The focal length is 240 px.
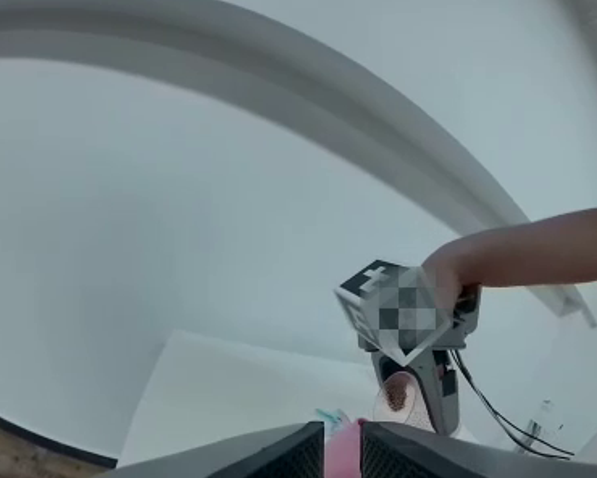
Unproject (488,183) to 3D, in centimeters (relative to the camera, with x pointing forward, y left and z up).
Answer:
(68.7, -61.3, 22.3)

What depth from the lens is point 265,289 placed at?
65.5 cm

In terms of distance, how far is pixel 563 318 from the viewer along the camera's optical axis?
1044 millimetres

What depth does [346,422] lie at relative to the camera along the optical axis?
371mm

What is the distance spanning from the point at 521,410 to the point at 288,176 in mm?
2297

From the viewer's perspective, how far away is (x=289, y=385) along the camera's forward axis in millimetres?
455

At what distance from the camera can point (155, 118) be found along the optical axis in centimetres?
57.5

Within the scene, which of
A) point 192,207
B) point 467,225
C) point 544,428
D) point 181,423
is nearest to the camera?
point 181,423

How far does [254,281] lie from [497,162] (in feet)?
2.60

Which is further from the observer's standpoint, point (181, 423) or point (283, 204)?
point (283, 204)

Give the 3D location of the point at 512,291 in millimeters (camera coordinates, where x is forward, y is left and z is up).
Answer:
(867, -999, -193)

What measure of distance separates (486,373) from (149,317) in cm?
150.3

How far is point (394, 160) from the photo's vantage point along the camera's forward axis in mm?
689

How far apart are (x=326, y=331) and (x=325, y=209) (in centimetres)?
36.2

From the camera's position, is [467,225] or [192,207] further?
[467,225]

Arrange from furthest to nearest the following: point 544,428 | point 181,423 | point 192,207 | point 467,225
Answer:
point 544,428, point 467,225, point 192,207, point 181,423

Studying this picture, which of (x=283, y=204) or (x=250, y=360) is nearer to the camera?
(x=250, y=360)

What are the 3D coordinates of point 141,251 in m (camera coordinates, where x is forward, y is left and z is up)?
(0.592, 0.396, -0.014)

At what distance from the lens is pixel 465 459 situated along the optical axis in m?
0.04

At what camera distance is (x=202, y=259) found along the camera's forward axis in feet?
2.03

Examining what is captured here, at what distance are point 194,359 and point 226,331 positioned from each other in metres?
0.19

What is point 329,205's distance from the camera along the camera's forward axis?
26.31 inches

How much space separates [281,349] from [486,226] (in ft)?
2.85
